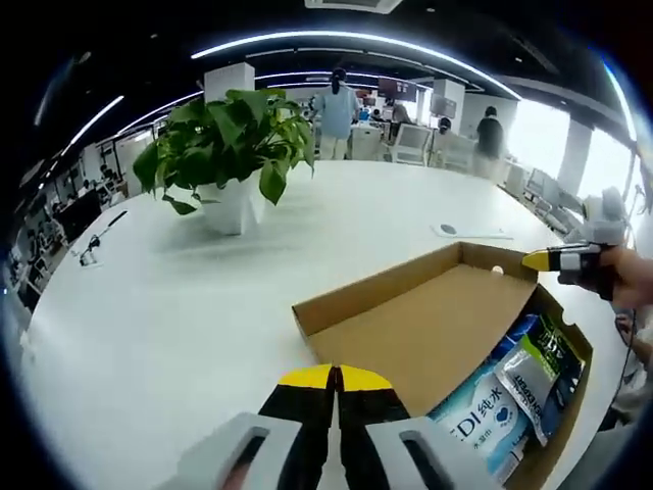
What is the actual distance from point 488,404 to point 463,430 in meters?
0.04

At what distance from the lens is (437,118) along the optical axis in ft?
8.27

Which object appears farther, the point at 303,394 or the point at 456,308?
the point at 456,308

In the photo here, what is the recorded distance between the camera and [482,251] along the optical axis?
29.0 cm

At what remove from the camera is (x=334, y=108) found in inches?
77.37

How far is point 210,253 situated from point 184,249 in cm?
8.1

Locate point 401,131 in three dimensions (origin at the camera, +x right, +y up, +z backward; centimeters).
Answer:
(71.2, 147.0, -193.4)

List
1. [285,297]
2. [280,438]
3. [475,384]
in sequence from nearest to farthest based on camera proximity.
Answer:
[280,438] < [475,384] < [285,297]

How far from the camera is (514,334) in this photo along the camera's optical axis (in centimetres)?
17.3

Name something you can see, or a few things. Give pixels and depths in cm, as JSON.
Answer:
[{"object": "shoe box", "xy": [352, 296], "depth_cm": 24.6}]

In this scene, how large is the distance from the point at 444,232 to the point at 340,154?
243.7 centimetres

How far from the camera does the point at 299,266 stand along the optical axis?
343mm

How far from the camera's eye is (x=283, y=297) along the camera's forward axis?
29.5 centimetres

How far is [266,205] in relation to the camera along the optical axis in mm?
509

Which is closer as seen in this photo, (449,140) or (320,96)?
(320,96)

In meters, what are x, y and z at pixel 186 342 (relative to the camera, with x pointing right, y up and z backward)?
(-0.202, -0.103, -0.225)

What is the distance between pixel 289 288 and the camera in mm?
307

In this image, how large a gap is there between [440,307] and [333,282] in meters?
0.16
